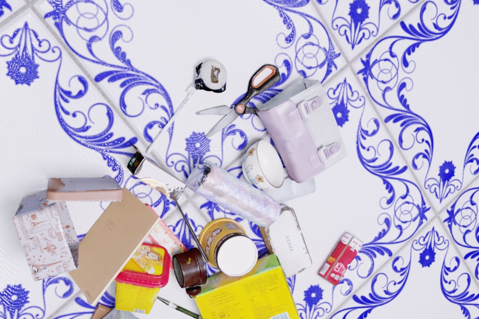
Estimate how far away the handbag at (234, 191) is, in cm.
104.5
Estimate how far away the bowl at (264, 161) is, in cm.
108.5
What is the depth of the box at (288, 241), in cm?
115.8
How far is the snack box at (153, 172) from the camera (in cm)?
99.0
